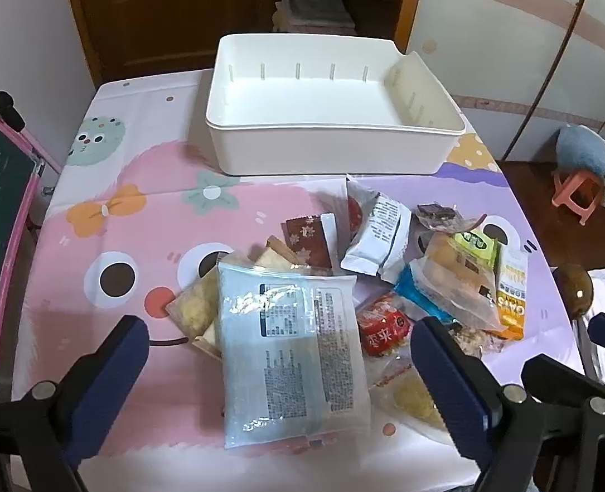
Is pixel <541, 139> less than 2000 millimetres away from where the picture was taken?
yes
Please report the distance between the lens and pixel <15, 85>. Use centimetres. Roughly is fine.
Around 73 centimetres.
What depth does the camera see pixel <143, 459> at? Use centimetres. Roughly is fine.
Somewhere near 24 centimetres.
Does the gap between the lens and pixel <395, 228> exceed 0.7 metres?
no
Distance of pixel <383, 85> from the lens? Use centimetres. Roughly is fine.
Roughly 55 centimetres.
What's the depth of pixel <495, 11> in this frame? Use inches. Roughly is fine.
Pixel <495, 11> sits about 31 inches away.
